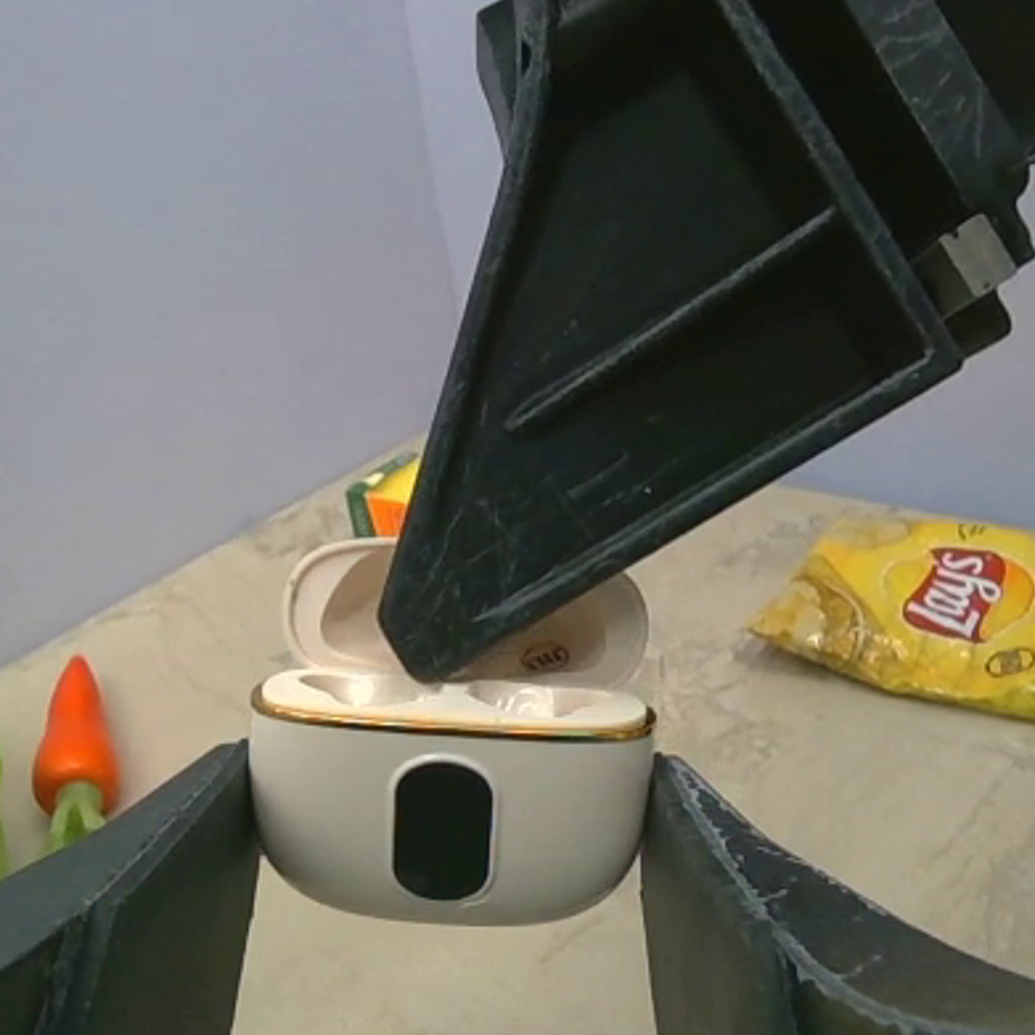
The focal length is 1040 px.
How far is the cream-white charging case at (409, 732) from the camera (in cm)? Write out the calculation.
Real size ≈ 5.1 cm
Edges: (256, 709), (649, 768)
Apparent size = √((649 - 256)² + (768 - 709)²) = 397 px
Depth = focal length · real size / apparent size = 1040 · 5.1 / 397 = 13.4 cm
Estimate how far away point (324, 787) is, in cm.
12.8
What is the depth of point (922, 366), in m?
0.124
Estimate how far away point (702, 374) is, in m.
0.135
